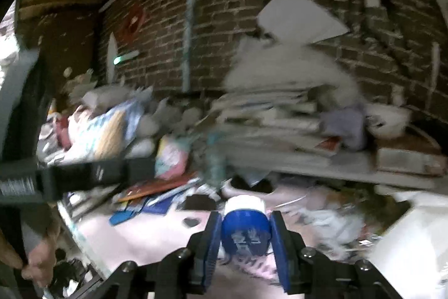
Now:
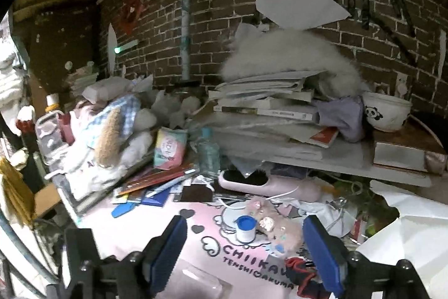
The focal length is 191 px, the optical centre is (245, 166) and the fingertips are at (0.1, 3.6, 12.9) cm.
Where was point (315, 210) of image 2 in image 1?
[322, 218]
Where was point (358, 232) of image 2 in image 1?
[367, 237]
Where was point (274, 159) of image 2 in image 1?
[280, 168]
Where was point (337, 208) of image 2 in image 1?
[343, 215]
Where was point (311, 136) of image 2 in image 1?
[316, 145]
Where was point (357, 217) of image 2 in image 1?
[364, 223]
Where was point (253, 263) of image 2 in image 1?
[266, 270]
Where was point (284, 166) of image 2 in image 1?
[289, 175]
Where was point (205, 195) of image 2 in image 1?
[209, 204]
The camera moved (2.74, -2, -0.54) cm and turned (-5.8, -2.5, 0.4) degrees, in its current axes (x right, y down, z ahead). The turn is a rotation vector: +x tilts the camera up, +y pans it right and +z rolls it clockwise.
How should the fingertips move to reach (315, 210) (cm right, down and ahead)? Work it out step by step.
Match in image 1: (322, 218)
Lens distortion: too large to triangulate
Depth ≈ 32.2 cm
Right of the camera ≈ 12.5 cm
Down from the camera ≈ 7.9 cm
From the fingertips = (right, down, depth) − fingertips = (12.5, 7.9, 32.2) − (0.1, 3.6, 12.9) = (12.4, 4.3, 19.3) cm
Would closing now pinch that exact spot? no
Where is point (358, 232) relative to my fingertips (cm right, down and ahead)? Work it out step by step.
Match in image 1: (367, 237)
Lens distortion: too large to triangulate
Depth ≈ 27.0 cm
Right of the camera ≈ 19.2 cm
Down from the camera ≈ 11.2 cm
From the fingertips = (right, down, depth) − fingertips = (19.2, 11.2, 27.0) − (0.1, 3.6, 12.9) = (19.1, 7.6, 14.1) cm
Would closing now pinch that exact spot? no
